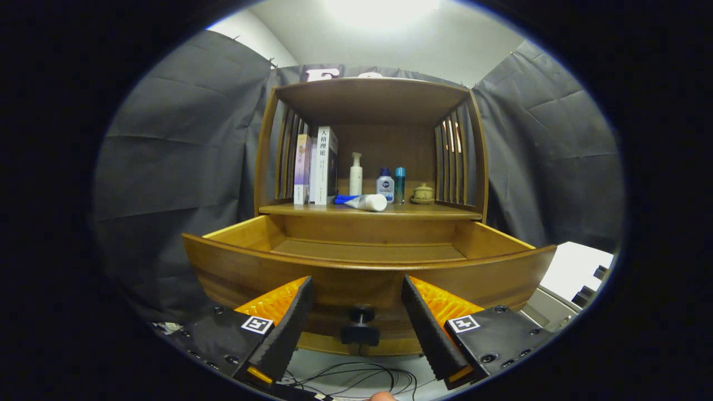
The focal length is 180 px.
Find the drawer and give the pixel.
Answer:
[368, 267]

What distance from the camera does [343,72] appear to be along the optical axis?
109.7 cm

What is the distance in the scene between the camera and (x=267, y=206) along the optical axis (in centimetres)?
41.7

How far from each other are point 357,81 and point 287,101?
23.3 centimetres

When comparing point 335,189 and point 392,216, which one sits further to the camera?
point 335,189

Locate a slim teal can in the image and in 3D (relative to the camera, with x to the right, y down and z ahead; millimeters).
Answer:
[400, 184], at (135, -92, 613)

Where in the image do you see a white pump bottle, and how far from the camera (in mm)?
(356, 175), 607 mm

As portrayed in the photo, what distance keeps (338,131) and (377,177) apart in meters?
0.279

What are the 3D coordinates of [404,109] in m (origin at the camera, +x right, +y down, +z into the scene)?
(0.150, -0.390, 0.536)

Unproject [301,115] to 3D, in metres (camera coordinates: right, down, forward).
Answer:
(-0.219, -0.390, 0.562)

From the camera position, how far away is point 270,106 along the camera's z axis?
0.366m

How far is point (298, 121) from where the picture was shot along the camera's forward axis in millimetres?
553

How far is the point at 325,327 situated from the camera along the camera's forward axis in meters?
0.157

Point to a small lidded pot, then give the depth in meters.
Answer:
[423, 194], 0.608 meters

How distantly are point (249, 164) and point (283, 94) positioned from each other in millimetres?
576

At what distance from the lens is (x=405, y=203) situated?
2.257 ft

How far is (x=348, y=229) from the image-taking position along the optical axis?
48.7 cm

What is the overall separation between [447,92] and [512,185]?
3.060ft

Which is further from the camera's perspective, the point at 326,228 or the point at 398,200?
the point at 398,200

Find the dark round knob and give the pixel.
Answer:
[361, 325]

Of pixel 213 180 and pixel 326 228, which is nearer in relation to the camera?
pixel 326 228

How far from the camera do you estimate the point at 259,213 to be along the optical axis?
0.391 meters
